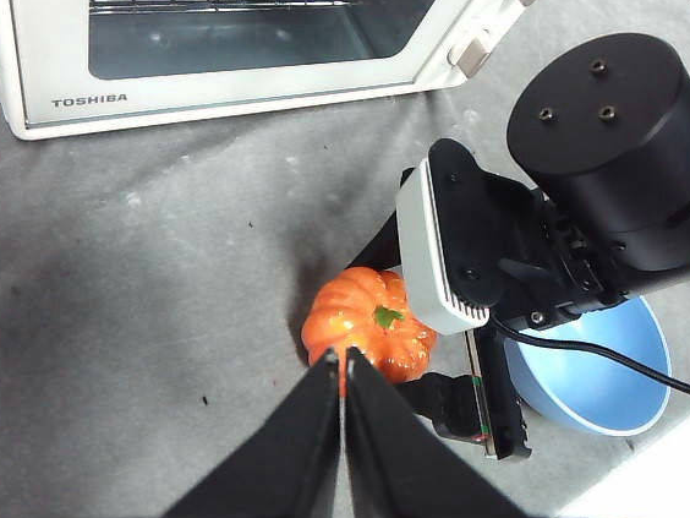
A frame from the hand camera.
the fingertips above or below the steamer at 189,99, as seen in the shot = below
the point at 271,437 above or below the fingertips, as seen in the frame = below
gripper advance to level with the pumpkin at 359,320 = 6.8 inches
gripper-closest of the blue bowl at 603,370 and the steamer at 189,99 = the steamer
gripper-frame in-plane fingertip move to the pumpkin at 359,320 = right by 0.3 inches, down by 3.4 inches
